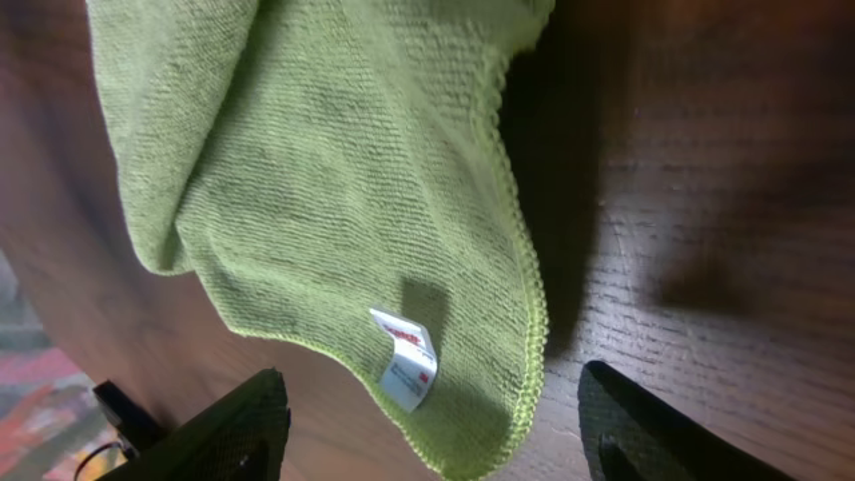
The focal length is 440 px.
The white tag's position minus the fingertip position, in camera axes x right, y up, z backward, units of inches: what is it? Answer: (-0.2, -0.4, -2.0)
